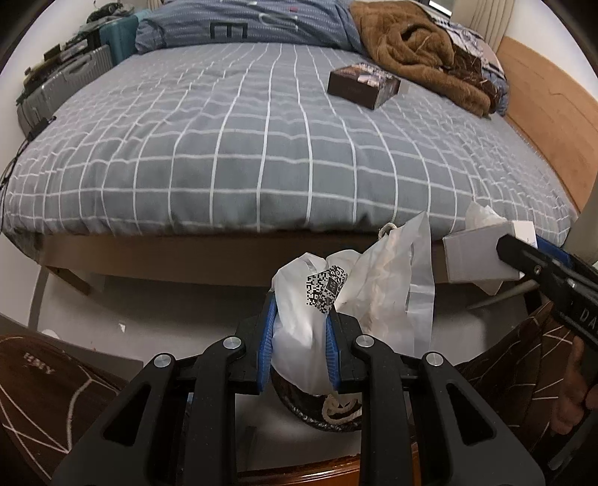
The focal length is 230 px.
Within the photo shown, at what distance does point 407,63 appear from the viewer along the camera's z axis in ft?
1.855

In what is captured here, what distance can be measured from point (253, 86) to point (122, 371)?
701mm

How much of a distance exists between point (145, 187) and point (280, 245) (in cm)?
18.5

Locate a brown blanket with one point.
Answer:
(418, 49)

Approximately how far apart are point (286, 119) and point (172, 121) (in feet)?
0.495

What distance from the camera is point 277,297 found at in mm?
101

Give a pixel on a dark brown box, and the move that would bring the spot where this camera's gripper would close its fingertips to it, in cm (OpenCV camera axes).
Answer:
(362, 85), offset (10.5, -29.3, 16.4)

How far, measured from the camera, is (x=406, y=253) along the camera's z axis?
0.100 metres

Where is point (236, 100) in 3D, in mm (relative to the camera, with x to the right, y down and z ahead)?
(-86, -205, 270)

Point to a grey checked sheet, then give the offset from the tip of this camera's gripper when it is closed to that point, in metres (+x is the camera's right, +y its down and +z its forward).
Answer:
(243, 150), offset (-0.055, -0.133, 0.088)

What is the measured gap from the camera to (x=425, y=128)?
0.322m

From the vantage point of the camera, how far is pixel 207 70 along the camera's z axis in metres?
0.359

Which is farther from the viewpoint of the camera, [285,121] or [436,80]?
[436,80]

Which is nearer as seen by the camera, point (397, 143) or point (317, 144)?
point (317, 144)

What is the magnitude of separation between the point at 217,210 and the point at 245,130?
9.6 centimetres

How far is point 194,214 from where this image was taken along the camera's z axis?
0.722 feet

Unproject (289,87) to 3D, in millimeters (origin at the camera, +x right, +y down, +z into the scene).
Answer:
(-13, -271, 327)

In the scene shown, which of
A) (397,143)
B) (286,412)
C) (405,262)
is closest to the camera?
(405,262)

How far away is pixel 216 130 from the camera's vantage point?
0.732 feet

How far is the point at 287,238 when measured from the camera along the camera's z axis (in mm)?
292

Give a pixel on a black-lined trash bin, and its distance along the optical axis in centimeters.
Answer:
[299, 408], 32.5 centimeters
